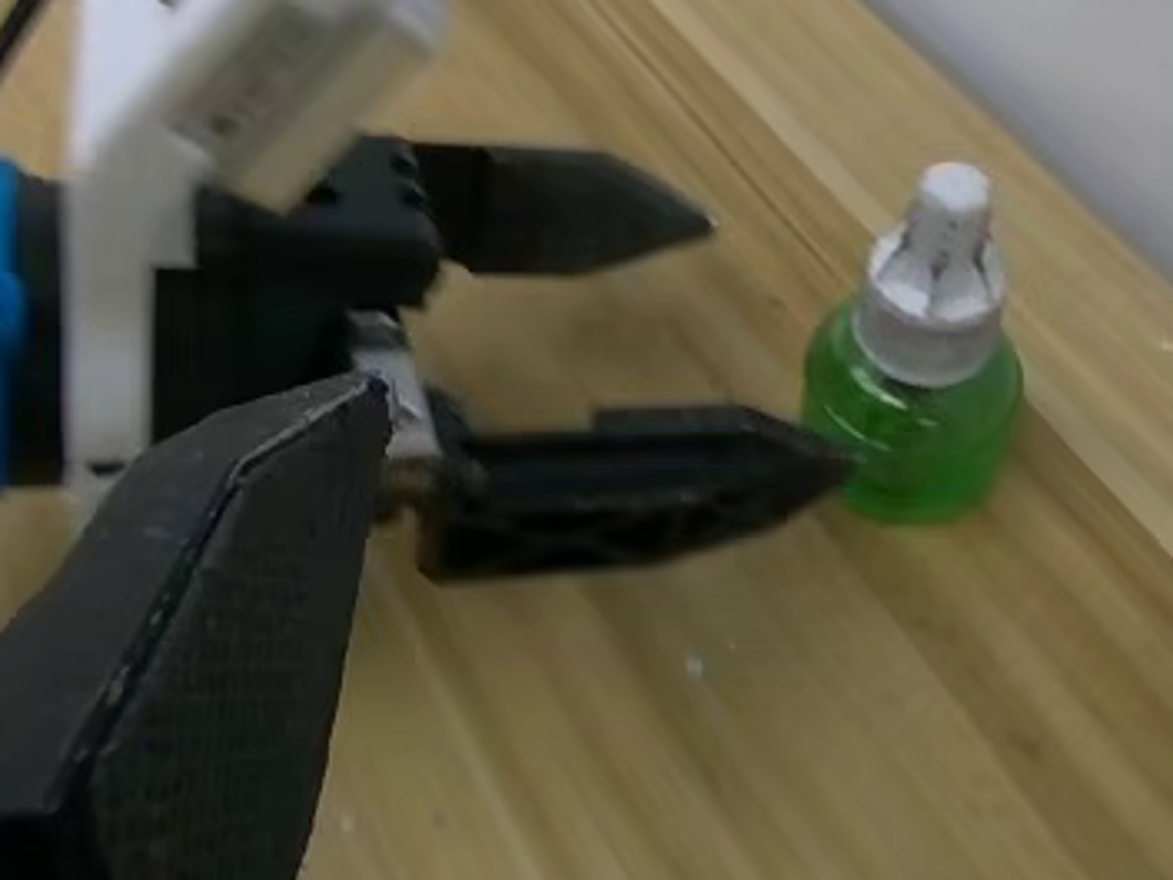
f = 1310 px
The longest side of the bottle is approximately 2.2 inches.
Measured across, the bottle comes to 1.6 inches.
